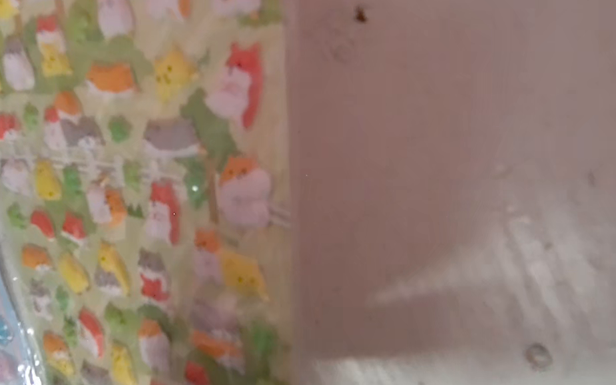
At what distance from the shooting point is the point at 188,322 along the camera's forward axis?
109 mm

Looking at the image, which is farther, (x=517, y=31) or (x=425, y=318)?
(x=425, y=318)

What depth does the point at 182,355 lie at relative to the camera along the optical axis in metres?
0.113

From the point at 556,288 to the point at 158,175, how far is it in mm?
83

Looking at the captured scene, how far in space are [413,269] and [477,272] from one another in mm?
12

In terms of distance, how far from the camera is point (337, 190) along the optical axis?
0.099 m

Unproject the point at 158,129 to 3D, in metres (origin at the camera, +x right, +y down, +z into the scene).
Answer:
(-0.033, -0.013, 0.093)

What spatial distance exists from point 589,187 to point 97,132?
0.098 metres

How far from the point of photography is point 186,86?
0.089m

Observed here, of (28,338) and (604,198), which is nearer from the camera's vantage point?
(604,198)

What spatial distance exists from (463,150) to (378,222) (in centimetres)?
2.1

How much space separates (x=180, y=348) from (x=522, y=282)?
0.078 metres

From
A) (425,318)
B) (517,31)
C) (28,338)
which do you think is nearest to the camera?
(517,31)

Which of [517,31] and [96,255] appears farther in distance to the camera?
[96,255]

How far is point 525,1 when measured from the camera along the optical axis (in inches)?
3.23

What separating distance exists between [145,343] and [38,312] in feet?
0.130

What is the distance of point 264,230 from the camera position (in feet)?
0.323

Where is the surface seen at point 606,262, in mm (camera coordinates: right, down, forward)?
(53, 12, 95)

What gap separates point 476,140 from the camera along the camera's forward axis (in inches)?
3.59

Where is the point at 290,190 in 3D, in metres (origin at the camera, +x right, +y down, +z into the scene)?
(-0.005, 0.000, 0.099)

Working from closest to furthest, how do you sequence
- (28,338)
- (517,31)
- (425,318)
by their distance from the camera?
(517,31) → (425,318) → (28,338)

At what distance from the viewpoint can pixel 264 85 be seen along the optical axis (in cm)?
8.7

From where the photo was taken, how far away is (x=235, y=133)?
91 millimetres
